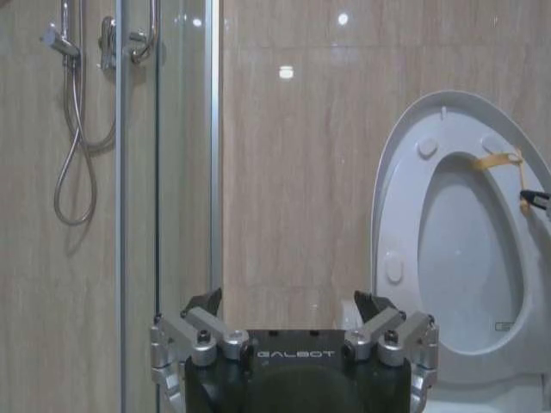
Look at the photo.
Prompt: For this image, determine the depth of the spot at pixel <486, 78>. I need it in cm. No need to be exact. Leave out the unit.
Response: 87

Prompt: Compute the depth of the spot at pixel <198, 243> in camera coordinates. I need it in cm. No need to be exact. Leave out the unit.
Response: 80

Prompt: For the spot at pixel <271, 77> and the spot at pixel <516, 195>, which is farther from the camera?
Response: spot at pixel <271, 77>

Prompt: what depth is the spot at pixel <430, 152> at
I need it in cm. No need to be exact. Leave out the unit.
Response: 62

